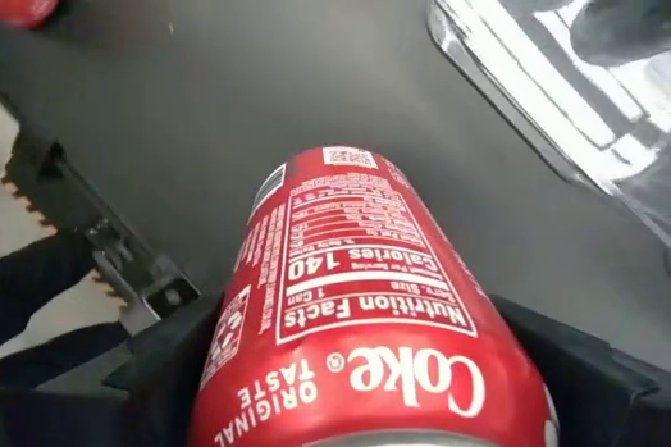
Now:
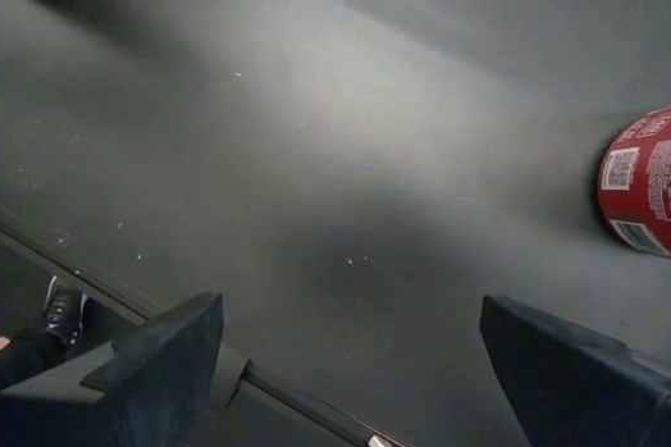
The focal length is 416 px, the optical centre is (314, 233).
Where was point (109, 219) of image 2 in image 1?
hidden
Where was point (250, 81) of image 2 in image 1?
hidden
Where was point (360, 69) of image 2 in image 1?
hidden
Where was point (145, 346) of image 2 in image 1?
on the gripper
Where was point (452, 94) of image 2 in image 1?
hidden
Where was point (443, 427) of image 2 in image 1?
out of view
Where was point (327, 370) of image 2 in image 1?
out of view
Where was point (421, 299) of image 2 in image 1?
out of view
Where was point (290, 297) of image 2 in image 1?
out of view
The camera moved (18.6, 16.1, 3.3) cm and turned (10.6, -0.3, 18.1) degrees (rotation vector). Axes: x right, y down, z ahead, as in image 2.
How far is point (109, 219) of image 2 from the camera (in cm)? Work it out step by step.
Same point in image 1: hidden, so can't triangulate
Depth ≈ 22.8 cm
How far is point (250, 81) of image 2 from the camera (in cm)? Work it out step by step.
Same point in image 1: hidden, so can't triangulate
Depth ≈ 20.8 cm
